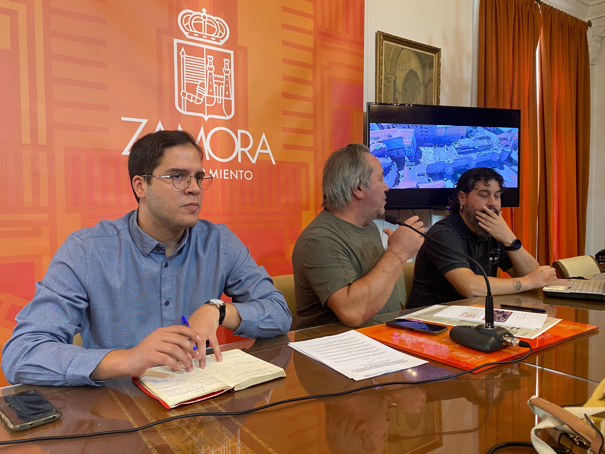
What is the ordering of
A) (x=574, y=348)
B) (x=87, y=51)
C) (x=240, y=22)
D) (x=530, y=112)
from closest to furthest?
(x=574, y=348)
(x=87, y=51)
(x=240, y=22)
(x=530, y=112)

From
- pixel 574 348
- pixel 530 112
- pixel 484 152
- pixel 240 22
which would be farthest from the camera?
pixel 530 112

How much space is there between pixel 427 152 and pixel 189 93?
181cm

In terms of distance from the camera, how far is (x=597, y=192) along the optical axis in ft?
16.6

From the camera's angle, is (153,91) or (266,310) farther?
(153,91)

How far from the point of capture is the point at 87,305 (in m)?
1.23

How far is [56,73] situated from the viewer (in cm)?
198

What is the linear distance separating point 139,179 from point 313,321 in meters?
0.85

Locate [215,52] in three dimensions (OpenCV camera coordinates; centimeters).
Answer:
(-50, -100, 245)

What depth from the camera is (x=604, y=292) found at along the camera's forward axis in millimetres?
1733

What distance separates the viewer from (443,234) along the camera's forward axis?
84.5 inches

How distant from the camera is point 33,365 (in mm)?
903

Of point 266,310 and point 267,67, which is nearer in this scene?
point 266,310

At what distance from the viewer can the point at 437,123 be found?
3.28 m

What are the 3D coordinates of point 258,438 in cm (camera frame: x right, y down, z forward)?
(-7, 33, 67)

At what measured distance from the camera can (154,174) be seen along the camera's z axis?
1381mm

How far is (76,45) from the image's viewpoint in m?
2.02

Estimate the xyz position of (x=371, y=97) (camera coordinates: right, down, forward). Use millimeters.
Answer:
(529, -984, 3266)

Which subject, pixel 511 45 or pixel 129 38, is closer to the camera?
pixel 129 38

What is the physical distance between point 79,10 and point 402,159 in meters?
2.19

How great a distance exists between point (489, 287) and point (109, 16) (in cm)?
211

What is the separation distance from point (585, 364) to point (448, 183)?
2475 mm

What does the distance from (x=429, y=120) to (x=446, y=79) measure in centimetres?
77
